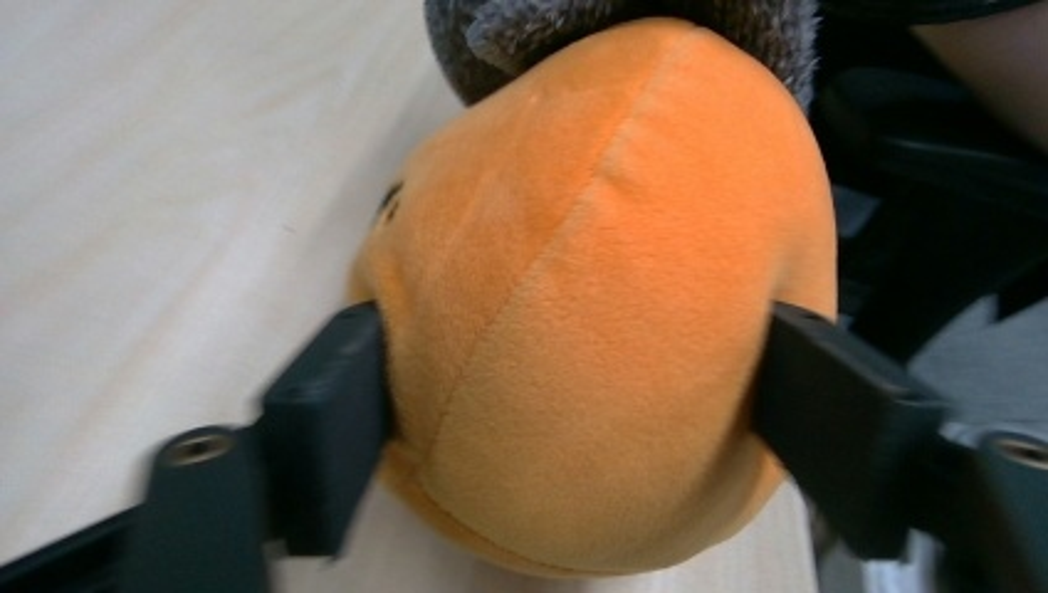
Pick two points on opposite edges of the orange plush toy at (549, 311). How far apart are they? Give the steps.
Physical size: about 8.4 cm
Edge pixels: (390, 340), (835, 261)
Size in the image = sqrt((835 - 390)^2 + (340 - 261)^2) = 452 px
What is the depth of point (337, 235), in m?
0.207
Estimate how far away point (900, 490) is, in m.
0.068
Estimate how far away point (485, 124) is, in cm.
9.4
